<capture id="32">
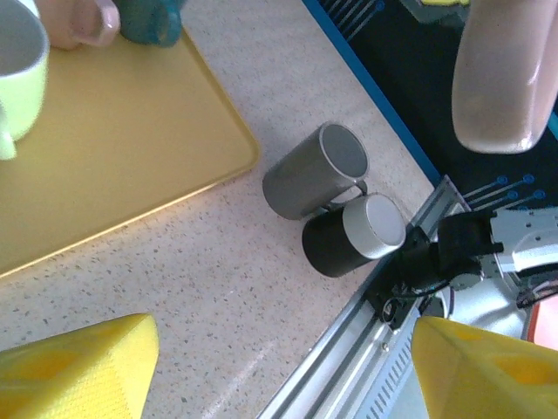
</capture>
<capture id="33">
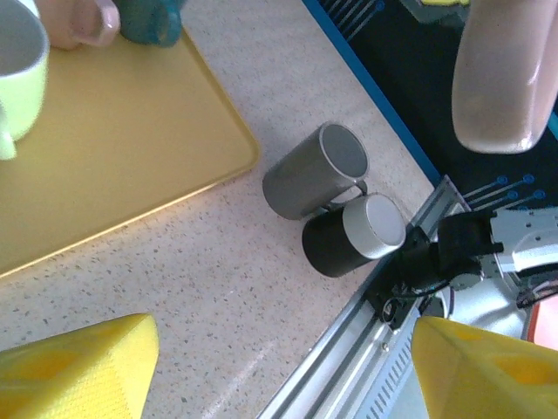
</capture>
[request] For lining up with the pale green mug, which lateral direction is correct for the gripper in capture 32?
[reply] left
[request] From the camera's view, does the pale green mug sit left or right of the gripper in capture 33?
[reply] left
